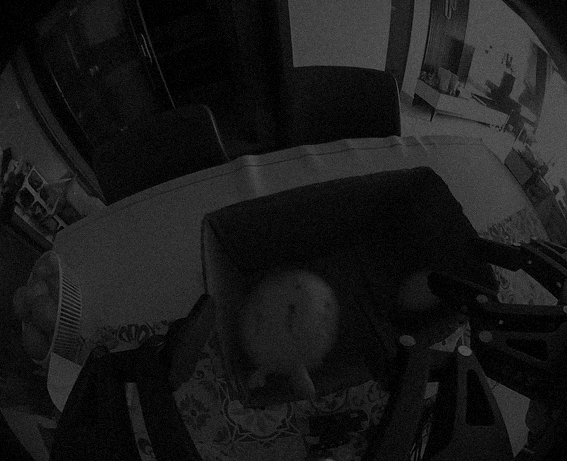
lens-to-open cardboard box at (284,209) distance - 19 centimeters
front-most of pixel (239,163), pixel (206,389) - pixel (206,389)
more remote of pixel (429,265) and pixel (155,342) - pixel (429,265)
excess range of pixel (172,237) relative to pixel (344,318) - 9 centimeters
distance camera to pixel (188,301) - 30 centimeters
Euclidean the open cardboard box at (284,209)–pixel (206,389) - 25 centimeters
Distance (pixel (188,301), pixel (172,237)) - 12 centimeters
